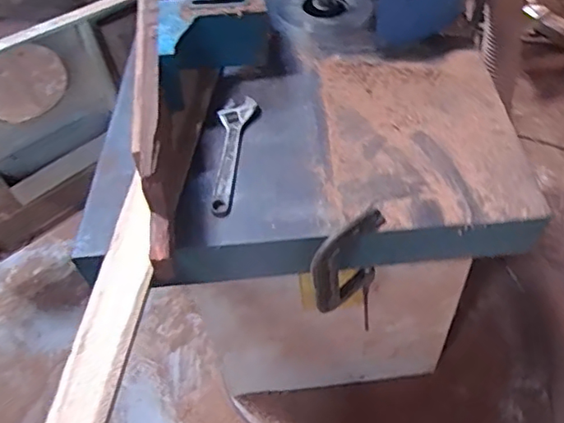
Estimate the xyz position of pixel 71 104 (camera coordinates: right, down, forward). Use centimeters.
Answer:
(-51.5, -28.2, 145.0)

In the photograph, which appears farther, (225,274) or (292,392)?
(292,392)

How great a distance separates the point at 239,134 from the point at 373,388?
2.742 feet

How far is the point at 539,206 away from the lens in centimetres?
73.6

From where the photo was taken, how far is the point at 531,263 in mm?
1474

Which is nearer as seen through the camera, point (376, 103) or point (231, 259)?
point (231, 259)

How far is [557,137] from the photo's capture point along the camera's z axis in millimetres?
1821

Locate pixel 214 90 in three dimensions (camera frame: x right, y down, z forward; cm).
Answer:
(-10.8, -21.3, 93.9)

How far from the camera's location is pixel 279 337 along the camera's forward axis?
1.182m

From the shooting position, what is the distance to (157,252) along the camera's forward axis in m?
0.666

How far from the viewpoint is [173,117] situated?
86.6 centimetres

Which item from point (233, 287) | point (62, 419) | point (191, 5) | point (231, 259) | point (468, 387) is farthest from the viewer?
point (468, 387)

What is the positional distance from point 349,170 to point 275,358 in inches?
24.35

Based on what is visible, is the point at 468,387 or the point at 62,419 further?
the point at 468,387

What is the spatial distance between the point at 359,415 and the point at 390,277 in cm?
54.3

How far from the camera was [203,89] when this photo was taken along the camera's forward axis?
0.947 meters

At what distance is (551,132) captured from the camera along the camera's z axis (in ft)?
6.029

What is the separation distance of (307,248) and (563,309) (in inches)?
39.98

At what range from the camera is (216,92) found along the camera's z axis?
3.062 ft

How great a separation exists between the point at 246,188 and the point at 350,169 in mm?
158

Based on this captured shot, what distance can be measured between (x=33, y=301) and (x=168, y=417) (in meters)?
0.524

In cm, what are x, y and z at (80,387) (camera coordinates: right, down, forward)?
(-20.4, 18.1, 64.4)

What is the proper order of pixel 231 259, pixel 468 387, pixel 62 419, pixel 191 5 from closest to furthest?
1. pixel 62 419
2. pixel 231 259
3. pixel 191 5
4. pixel 468 387
